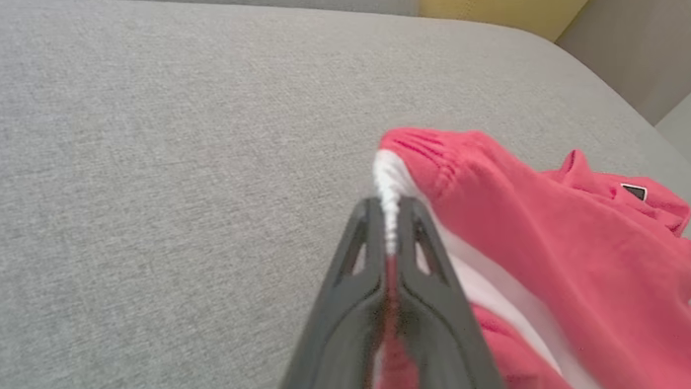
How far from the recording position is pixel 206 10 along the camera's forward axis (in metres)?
0.33

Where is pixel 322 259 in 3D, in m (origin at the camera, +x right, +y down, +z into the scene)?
(-0.010, 0.028, 0.216)

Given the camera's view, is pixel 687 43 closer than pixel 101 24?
No

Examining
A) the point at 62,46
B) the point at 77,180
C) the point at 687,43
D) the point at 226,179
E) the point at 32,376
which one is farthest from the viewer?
the point at 687,43

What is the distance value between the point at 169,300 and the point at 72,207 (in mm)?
53

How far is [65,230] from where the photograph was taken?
184 mm

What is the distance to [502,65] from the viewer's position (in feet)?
1.46

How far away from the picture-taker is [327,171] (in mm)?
252

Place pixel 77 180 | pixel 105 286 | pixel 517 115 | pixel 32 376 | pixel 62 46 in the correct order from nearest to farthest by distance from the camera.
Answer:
pixel 32 376
pixel 105 286
pixel 77 180
pixel 62 46
pixel 517 115

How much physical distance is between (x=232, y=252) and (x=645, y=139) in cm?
47.7

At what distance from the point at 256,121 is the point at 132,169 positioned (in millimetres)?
69

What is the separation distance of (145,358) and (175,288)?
0.089 ft

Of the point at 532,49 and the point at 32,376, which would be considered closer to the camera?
the point at 32,376

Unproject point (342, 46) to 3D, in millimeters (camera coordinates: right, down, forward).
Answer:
(-2, -110, 356)

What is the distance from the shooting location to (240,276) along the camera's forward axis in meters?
0.20

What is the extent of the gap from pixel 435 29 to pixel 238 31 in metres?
0.22

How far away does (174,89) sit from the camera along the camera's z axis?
25.6 centimetres

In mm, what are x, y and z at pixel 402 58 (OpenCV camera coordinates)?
(45, -107, 374)

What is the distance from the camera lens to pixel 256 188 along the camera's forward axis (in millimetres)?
228

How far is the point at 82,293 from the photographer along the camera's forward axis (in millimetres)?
173

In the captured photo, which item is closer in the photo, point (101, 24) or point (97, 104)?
point (97, 104)

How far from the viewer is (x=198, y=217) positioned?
0.21 meters

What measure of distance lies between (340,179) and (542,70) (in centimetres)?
33.0
